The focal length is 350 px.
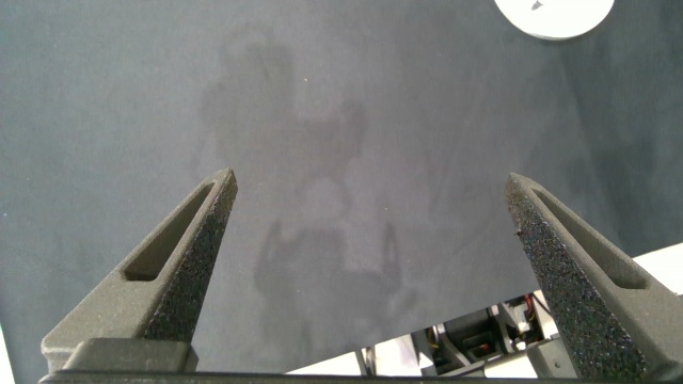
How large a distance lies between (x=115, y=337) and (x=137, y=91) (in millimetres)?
319

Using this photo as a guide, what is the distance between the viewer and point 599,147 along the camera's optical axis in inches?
14.15

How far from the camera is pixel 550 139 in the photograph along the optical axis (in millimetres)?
355

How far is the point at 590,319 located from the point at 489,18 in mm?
361

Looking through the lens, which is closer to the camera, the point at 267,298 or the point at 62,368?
the point at 62,368

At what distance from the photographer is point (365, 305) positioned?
1.070 feet

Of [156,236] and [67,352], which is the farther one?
[156,236]

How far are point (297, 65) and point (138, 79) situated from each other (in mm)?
148

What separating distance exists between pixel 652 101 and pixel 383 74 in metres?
0.293

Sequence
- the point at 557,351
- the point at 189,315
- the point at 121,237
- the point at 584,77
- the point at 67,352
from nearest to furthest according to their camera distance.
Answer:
the point at 67,352 < the point at 189,315 < the point at 121,237 < the point at 584,77 < the point at 557,351

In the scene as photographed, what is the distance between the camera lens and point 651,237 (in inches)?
14.07

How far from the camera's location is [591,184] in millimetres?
356

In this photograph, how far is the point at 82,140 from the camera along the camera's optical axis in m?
0.312

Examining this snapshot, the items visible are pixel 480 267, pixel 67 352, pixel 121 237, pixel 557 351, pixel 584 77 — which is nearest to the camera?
pixel 67 352

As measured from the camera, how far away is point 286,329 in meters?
0.318

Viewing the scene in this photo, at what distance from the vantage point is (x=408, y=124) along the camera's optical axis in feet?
1.122

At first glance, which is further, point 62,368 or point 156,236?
point 156,236

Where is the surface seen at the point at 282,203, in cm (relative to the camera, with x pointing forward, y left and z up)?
(32.6, 5.5, -1.1)

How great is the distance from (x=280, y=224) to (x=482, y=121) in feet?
0.743

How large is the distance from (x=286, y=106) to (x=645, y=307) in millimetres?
303

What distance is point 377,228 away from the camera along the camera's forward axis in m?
0.332

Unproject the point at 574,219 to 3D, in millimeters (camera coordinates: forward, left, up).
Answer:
(97, -66, -8)

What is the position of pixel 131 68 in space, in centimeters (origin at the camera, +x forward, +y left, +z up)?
(32.0, 19.5, 11.4)
